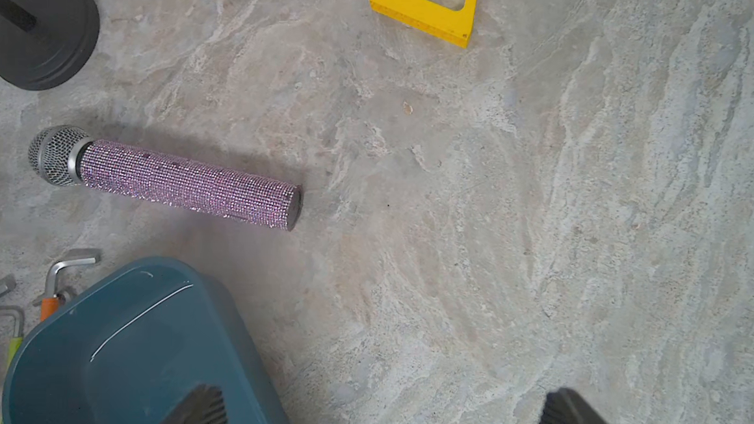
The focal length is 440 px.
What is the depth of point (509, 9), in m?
0.415
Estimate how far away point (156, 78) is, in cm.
45.6
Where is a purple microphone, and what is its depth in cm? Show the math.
Location: (68, 156)
Endpoints: (160, 202), (169, 155)
Apparent size = sqrt((169 - 160)^2 + (202 - 155)^2) = 48 px
True size ≈ 4.1 cm
Depth = focal length * true size / apparent size = 440 * 4.1 / 48 = 37.6 cm
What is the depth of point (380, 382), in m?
0.356
